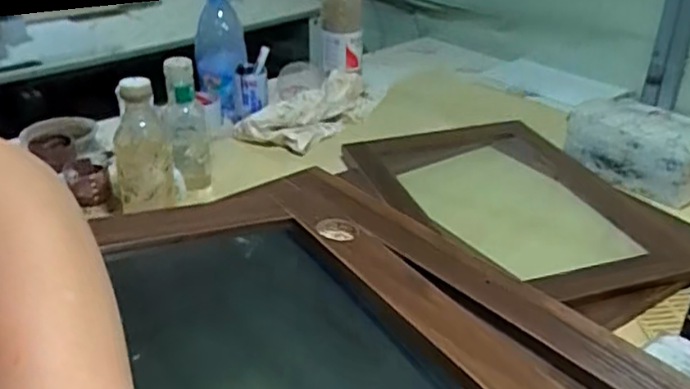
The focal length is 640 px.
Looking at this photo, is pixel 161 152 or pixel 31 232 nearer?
pixel 31 232

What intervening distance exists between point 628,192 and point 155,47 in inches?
45.38

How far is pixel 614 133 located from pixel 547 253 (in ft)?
0.940

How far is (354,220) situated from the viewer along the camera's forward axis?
546mm

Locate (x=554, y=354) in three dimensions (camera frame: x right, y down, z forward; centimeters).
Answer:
(14.0, 10.6, 42.6)

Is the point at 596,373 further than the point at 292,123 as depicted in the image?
No

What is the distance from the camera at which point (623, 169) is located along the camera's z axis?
983mm

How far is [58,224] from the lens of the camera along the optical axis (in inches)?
11.12

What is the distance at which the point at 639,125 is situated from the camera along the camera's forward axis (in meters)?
0.972

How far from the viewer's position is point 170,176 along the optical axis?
89.5 cm

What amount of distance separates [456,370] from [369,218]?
19.7cm

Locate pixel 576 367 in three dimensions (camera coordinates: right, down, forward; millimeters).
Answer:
(149, 111, 412)

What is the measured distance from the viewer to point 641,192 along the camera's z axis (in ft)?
3.169

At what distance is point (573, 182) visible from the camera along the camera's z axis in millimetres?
1018

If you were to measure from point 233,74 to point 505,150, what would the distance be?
0.545 meters

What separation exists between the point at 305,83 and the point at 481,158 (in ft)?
1.482

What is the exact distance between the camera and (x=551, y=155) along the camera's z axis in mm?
1037

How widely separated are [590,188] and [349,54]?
1.886ft

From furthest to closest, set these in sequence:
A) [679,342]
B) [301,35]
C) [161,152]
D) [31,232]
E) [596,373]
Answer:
[301,35] > [161,152] > [679,342] > [596,373] > [31,232]

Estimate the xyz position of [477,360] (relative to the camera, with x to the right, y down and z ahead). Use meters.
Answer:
(0.081, 0.101, 0.389)

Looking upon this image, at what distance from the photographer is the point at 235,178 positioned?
1185 millimetres

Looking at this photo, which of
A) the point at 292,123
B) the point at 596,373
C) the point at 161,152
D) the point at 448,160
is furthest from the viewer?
the point at 292,123

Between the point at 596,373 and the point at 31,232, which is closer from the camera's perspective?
the point at 31,232
